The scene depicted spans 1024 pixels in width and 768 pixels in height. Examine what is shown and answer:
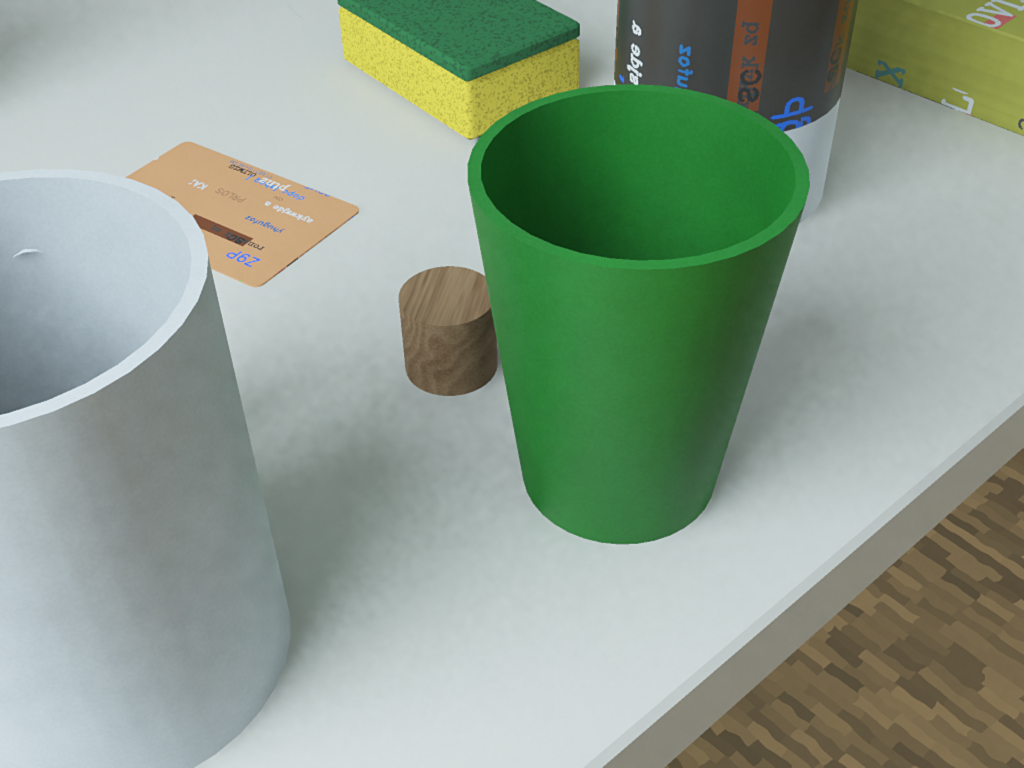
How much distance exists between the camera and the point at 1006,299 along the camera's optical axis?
15.05 inches

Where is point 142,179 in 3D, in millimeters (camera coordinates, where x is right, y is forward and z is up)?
(-134, 441, 74)

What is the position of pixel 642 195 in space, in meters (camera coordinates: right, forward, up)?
(0.033, 0.306, 0.048)

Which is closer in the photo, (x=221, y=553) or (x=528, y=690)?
(x=221, y=553)

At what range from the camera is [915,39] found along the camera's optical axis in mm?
466

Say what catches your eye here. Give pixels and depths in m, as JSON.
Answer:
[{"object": "cylinder", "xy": [448, 331], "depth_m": 0.337}, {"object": "cup", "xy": [623, 332], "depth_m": 0.252}]

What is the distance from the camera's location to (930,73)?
0.469 meters

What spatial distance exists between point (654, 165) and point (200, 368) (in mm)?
134

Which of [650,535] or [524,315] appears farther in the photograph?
[650,535]

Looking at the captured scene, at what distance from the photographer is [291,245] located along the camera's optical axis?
409 millimetres

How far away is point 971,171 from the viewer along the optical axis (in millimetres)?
437

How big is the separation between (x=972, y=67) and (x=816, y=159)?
0.100 metres

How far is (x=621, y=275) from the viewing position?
9.44 inches

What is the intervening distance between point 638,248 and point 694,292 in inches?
2.86

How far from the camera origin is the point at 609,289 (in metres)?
0.243

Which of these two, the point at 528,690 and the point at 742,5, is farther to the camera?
the point at 742,5

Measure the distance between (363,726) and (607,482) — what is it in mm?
80

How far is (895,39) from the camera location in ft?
1.550
